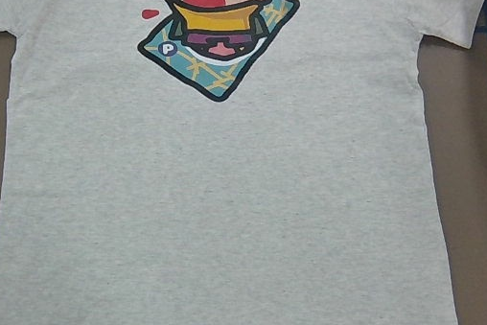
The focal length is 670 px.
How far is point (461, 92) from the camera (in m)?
0.870
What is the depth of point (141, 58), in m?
0.872
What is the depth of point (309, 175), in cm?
82.5
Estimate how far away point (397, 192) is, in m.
0.822
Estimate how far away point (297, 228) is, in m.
0.802
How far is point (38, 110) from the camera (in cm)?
85.3
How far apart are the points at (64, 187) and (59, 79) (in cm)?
14.4
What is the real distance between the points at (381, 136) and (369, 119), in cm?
2.6
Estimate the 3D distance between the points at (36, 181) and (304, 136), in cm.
33.7
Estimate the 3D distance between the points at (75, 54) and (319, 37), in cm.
32.4
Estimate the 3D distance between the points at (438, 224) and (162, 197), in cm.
33.4
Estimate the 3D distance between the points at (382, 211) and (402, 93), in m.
0.158
